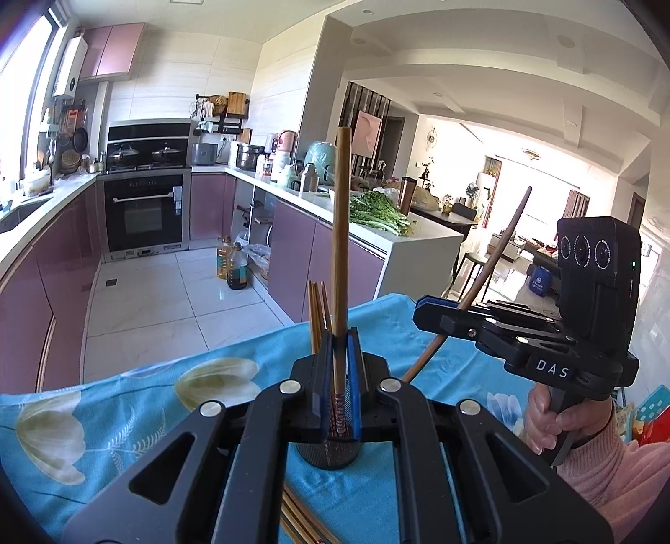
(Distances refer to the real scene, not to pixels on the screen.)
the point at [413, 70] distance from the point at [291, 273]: 251.9 cm
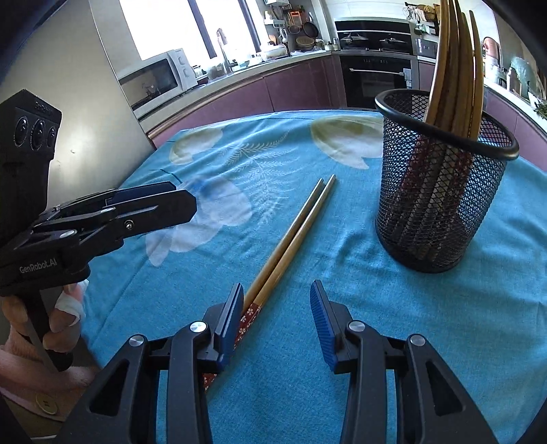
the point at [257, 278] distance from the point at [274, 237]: 3.9 cm
